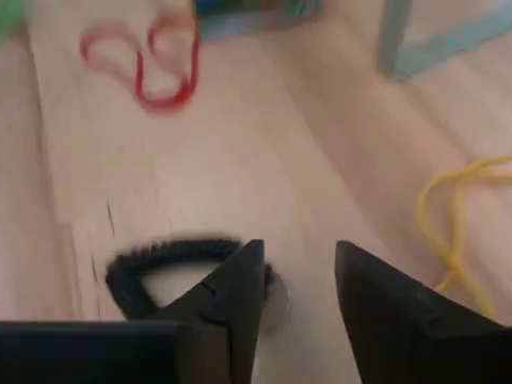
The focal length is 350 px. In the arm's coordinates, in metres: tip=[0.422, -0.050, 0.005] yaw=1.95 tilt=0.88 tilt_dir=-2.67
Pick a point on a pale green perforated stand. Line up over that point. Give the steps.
Pale green perforated stand: at (402, 60)
Going straight down, the gripper lands at: (307, 267)
Error right in the picture: about 0.049 m
Error up in the picture: about 0.097 m
Picture right, in the arm's axes = (cos(yaw), sin(yaw)) = (cos(1.95), sin(1.95)) = (-0.370, 0.929)
Picture up, in the arm's axes = (-sin(yaw), cos(yaw)) = (-0.929, -0.370)
Move = error right * picture right + error up * picture up = 0.049 * (-0.370, 0.929) + 0.097 * (-0.929, -0.370) = (-0.108, 0.010) m
Goal = tip + move = (0.422, -0.050) + (-0.108, 0.010) = (0.314, -0.040) m
Distance to move = sqrt((-0.108)^2 + 0.010^2) = 0.108 m
Lined up before the move (within 0.02 m)? 0.108 >= 0.02, so no
